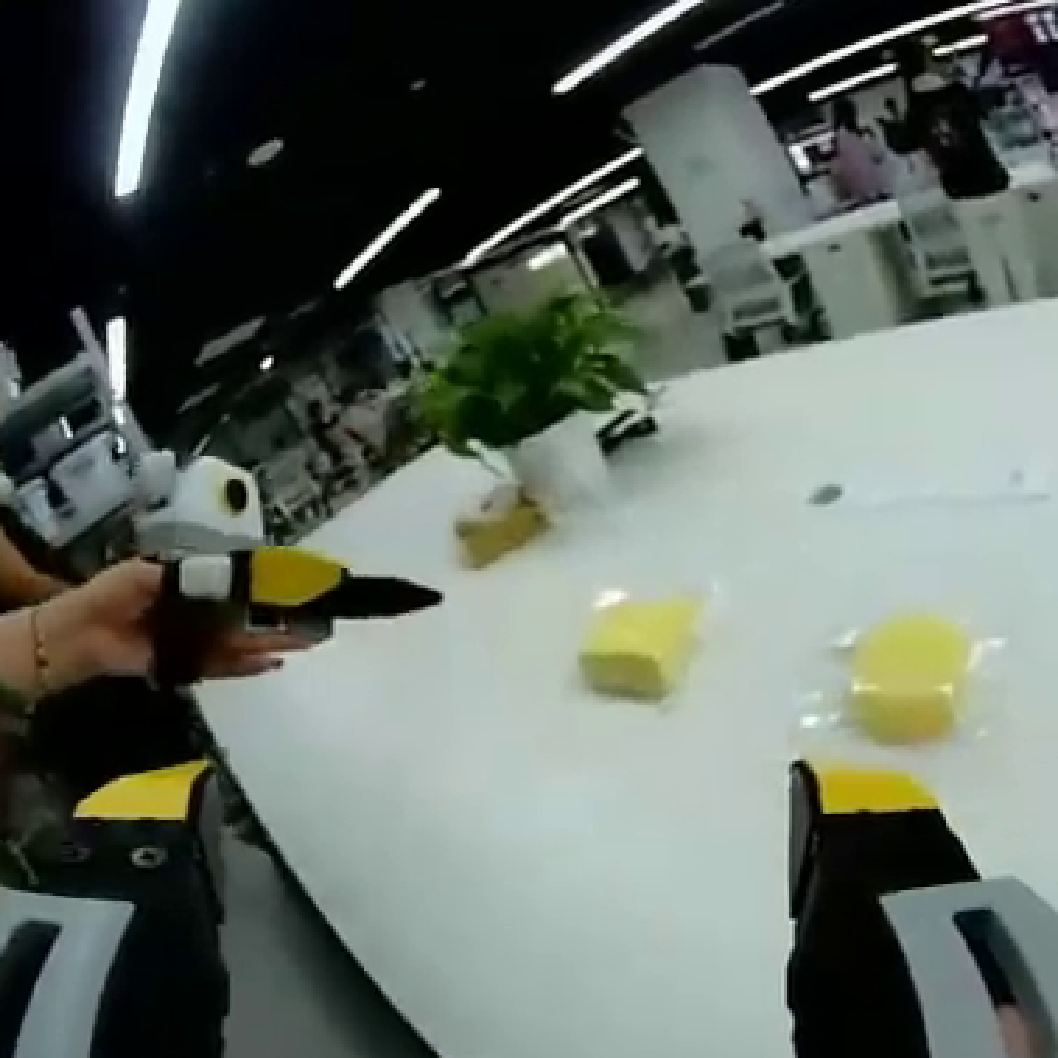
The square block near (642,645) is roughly 3.7 inches across.
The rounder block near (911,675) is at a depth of 10.8 inches.
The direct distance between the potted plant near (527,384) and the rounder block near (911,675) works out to 25.5 inches.
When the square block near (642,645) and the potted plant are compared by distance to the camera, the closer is the square block.
